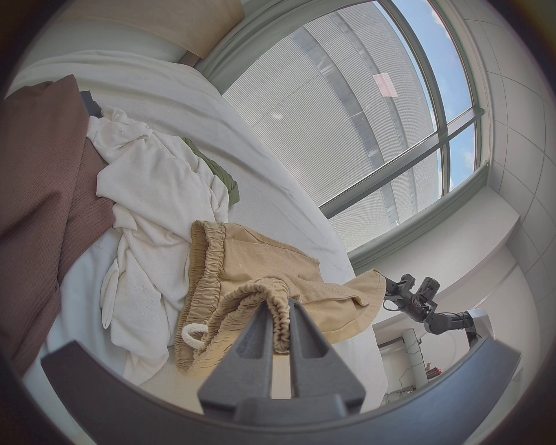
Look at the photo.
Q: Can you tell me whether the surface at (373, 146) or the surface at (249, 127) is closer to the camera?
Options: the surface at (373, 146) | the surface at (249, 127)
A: the surface at (249, 127)
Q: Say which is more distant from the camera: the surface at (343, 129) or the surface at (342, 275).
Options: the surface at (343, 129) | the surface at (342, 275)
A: the surface at (343, 129)
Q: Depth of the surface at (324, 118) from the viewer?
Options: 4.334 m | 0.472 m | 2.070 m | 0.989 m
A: 0.989 m
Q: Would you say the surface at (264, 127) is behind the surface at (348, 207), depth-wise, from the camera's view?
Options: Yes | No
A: No
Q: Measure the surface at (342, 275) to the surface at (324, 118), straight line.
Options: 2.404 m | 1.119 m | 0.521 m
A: 1.119 m
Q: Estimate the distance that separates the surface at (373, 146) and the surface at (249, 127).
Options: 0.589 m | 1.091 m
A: 1.091 m
